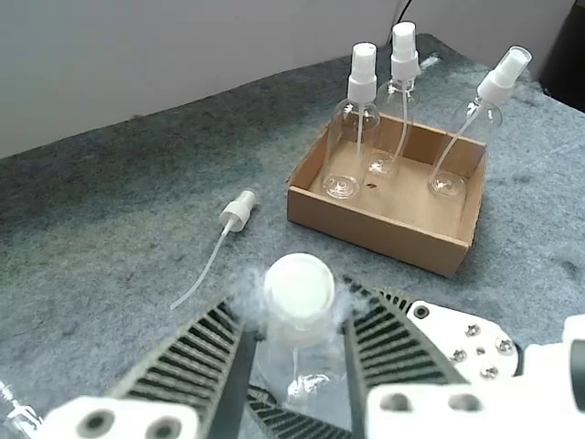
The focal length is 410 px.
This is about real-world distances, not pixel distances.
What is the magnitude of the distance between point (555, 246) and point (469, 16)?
48.5 cm

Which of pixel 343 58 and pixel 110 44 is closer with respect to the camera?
pixel 110 44

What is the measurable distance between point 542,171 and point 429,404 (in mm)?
412

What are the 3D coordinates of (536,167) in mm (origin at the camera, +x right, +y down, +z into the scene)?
(243, -53, 414)

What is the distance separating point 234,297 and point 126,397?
0.040 m

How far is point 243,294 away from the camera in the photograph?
117mm

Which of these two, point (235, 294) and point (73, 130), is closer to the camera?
point (235, 294)

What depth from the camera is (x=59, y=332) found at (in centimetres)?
28.8

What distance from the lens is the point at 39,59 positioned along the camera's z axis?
38.8cm

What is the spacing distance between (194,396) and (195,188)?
312 millimetres

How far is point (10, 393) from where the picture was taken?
260 millimetres

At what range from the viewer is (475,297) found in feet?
1.029

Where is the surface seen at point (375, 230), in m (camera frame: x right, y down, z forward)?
(0.066, 0.008, 0.327)

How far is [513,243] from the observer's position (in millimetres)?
350

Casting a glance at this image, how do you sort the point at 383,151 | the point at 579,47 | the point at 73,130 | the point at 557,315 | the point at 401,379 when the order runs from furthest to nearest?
the point at 579,47, the point at 73,130, the point at 383,151, the point at 557,315, the point at 401,379

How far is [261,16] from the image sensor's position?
50.5 cm

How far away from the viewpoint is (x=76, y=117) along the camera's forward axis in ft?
1.454

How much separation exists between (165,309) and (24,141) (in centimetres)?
26.3

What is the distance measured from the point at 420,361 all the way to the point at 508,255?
29.2 centimetres

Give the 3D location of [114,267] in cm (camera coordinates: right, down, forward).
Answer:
(-13.9, 3.6, 32.4)

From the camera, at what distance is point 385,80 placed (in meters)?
0.515

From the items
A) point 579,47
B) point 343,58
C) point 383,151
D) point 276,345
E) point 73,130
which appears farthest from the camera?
point 579,47

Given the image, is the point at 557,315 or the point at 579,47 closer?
the point at 557,315
